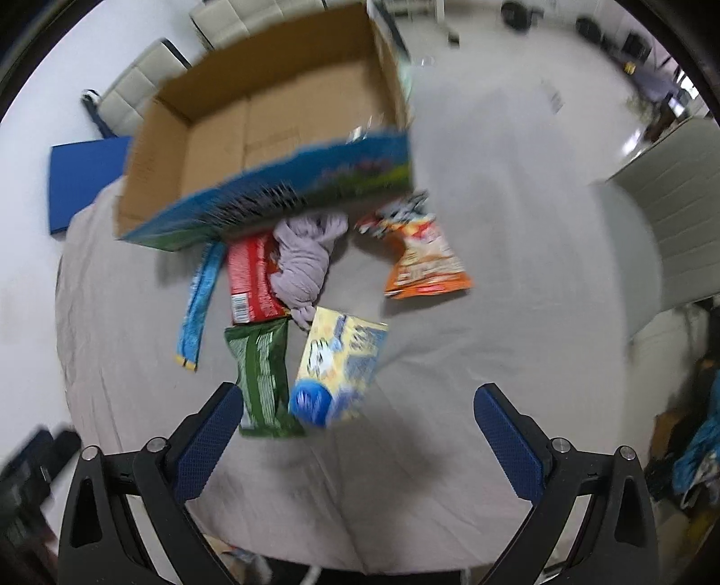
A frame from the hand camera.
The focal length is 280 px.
<question>From the camera's point of view, is the spot at pixel <389, 367> or the spot at pixel <197, 325> farther away?</question>
<answer>the spot at pixel <197, 325></answer>
<question>Which is nearer to the camera, would you say: the spot at pixel <420, 140> or the spot at pixel <321, 330>?</question>
<answer>the spot at pixel <321, 330></answer>
<question>Does the spot at pixel <450, 490> appear deeper in the image than the spot at pixel <182, 145>?</question>
<answer>no</answer>
<question>What is the distance between the spot at pixel <344, 64> and the spot at pixel <420, 140>, measured point to point? (Unit: meters)</question>
<answer>roughly 0.183 metres</answer>
<question>How far into the scene is the spot at pixel <344, 64>, counting from the camera? (Unit: meters)</question>
<answer>roughly 0.294 metres</answer>
<question>distance the spot at pixel <182, 145> and the spot at pixel <450, 490>
(Unit: meters)</question>
<answer>roughly 0.617 metres</answer>
<question>Let me check the distance from the spot at pixel <389, 367> to the spot at pixel <321, 330>. (Unit: meters)</question>
<answer>roughly 0.092 metres</answer>
